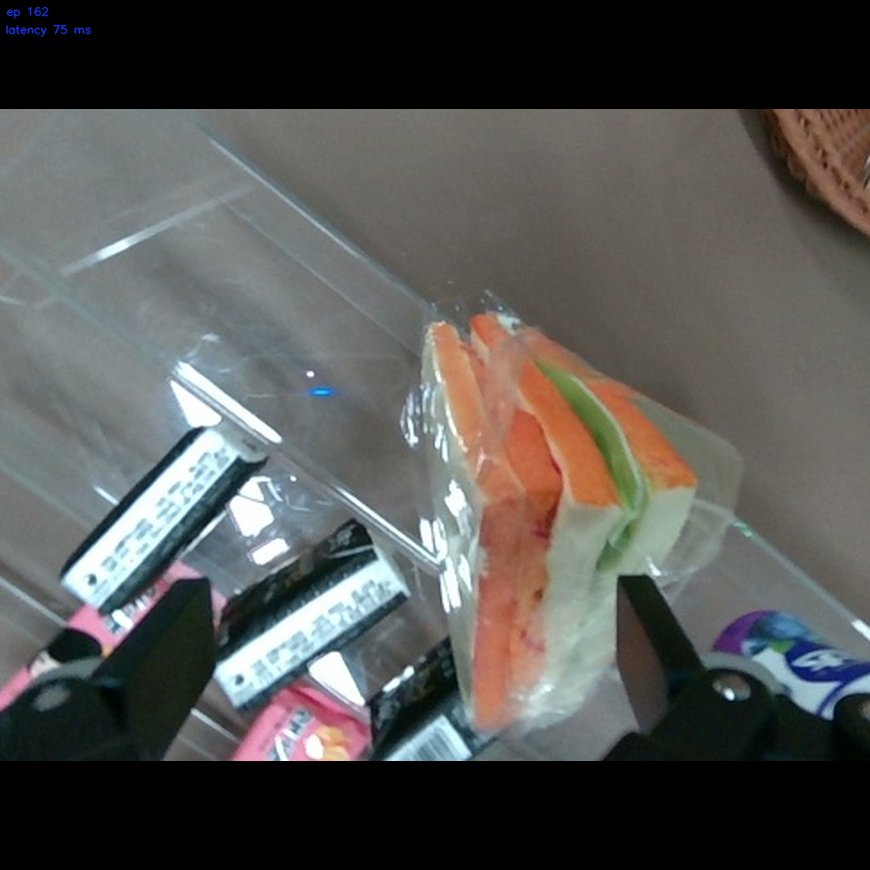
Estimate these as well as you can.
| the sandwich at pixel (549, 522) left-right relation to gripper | Right |
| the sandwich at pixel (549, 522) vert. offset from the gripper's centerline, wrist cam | Up by 0.01 meters |
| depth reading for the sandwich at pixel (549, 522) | 0.17 meters |
